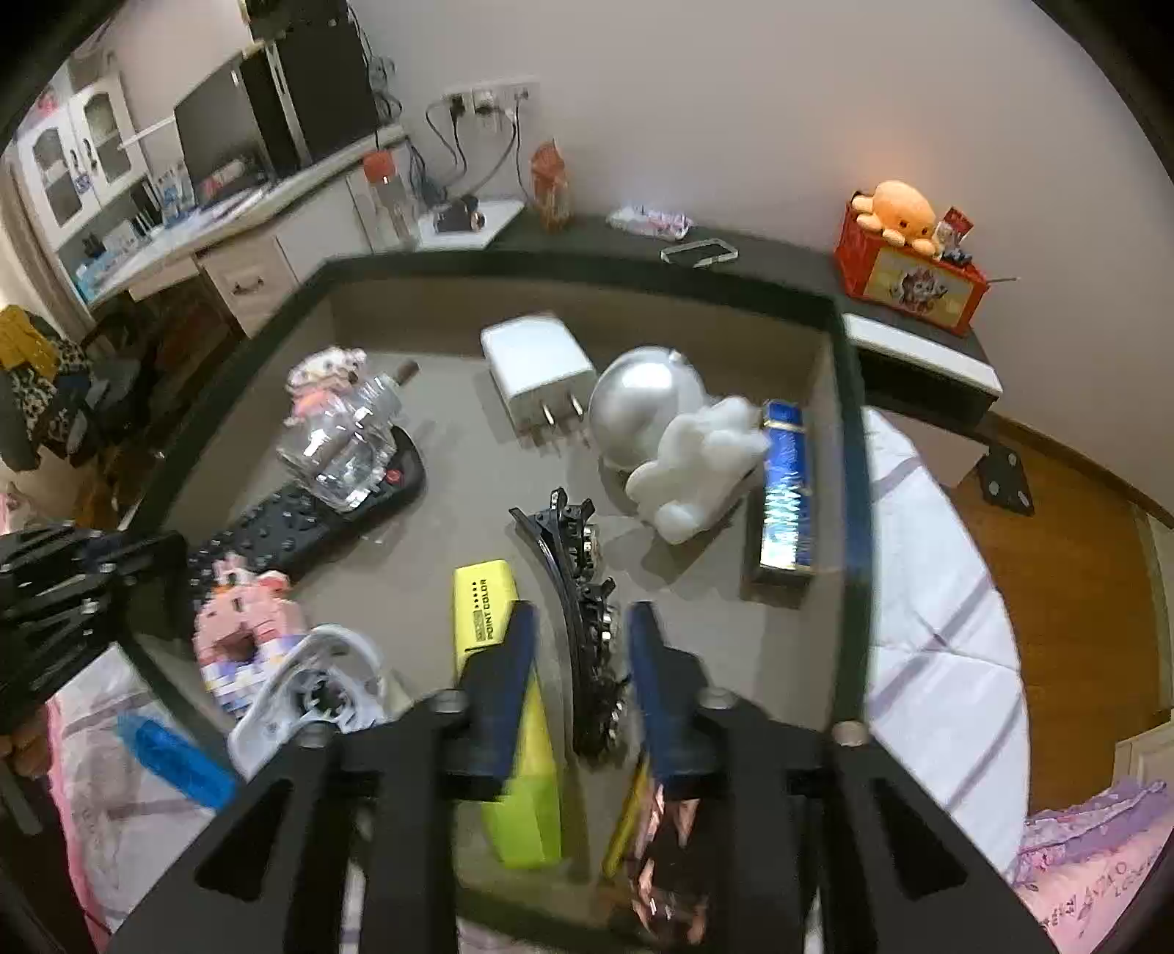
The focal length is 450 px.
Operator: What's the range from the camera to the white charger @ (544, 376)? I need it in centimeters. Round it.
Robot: 18 cm
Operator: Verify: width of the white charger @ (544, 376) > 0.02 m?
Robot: yes
